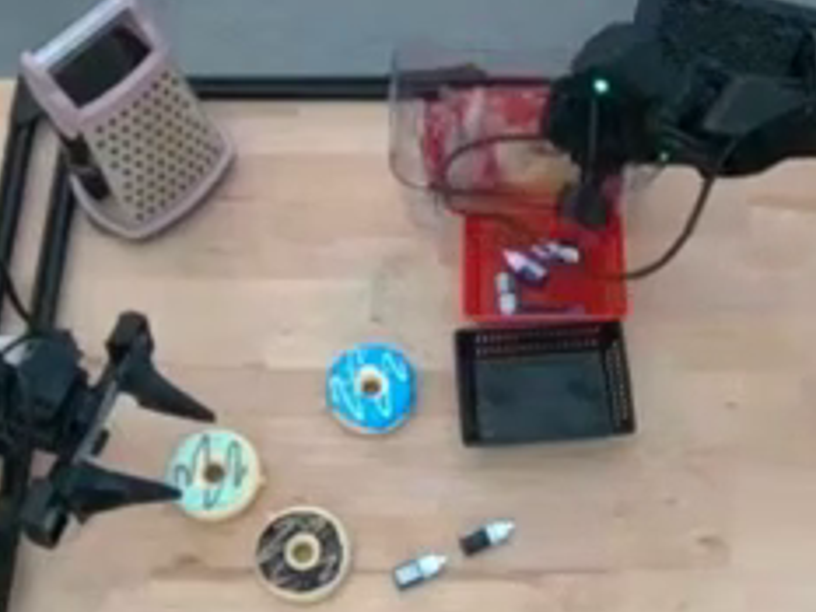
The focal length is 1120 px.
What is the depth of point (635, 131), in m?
0.961
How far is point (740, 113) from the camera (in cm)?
86.3
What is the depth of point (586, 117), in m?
0.983
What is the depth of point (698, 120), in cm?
88.2
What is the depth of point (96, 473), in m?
0.799
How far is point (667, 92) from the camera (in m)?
0.901
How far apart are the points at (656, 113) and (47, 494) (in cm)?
54.5
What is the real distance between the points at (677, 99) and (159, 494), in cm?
50.4
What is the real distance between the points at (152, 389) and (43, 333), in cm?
9.3
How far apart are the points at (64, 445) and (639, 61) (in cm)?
52.8
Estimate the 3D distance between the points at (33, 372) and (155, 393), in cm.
10.5
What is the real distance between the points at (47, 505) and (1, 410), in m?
0.086
